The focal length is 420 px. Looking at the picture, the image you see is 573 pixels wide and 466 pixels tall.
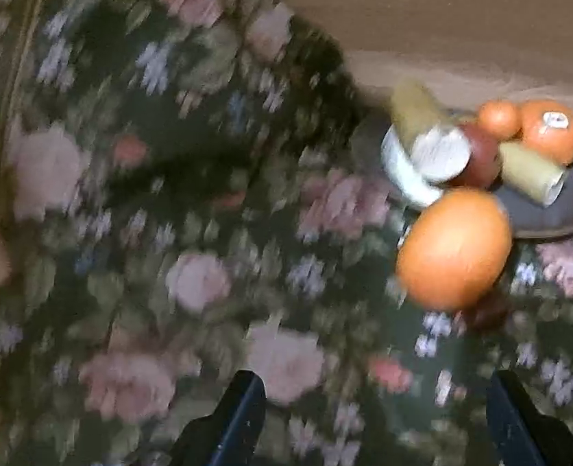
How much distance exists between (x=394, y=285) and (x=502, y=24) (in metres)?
0.308

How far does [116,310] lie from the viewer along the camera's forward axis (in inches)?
8.18

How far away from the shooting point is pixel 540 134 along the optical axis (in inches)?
10.80

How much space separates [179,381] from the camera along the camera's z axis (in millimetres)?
168

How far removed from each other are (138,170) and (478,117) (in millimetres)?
234

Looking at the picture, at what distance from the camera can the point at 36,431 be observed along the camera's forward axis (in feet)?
0.477

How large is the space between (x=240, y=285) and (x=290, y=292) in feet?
0.087

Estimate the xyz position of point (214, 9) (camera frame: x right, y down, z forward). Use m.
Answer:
(-0.051, -0.139, 0.236)

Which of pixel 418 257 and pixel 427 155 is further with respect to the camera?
pixel 427 155

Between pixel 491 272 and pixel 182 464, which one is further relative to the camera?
pixel 491 272

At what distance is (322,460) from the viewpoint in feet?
0.452

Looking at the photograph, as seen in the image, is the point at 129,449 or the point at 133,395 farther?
the point at 133,395

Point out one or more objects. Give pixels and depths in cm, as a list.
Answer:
- plate (555, 215): 25.3 cm

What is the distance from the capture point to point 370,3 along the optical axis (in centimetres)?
33.3

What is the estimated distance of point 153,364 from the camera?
6.90 inches

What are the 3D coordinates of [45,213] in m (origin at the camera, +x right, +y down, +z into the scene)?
(-0.149, -0.015, 0.228)

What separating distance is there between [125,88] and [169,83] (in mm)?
27

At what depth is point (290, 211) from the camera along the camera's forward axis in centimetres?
26.5
